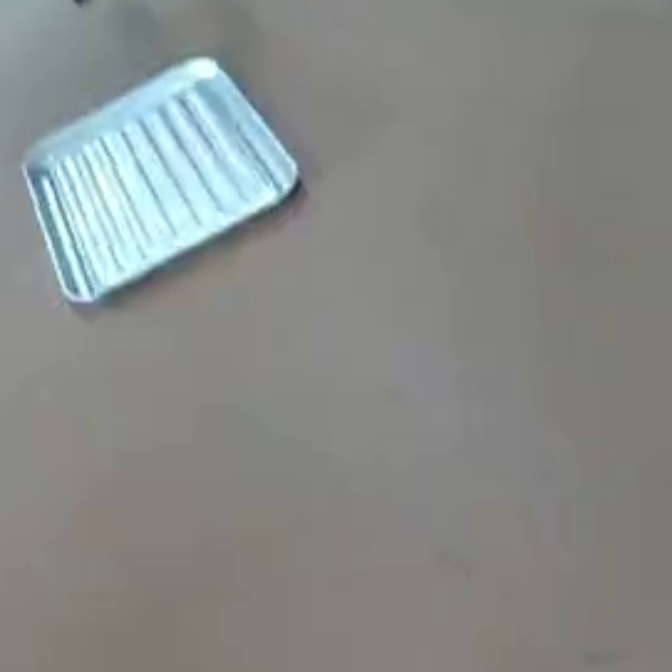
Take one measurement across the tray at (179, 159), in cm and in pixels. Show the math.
Real size ~ 20.1 cm
Opposite edges: (44, 234), (260, 117)
Apparent size = sqrt((260 - 44)**2 + (234 - 117)**2) = 246 px
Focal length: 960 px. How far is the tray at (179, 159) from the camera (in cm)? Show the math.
Depth = focal length * real size / apparent size = 960 * 20.1 / 246 = 78.4 cm
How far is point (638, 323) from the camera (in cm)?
53.0
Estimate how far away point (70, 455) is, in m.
0.629
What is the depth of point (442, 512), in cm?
50.1
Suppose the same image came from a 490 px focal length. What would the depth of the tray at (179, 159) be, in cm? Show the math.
Depth = focal length * real size / apparent size = 490 * 20.1 / 246 = 40.0 cm
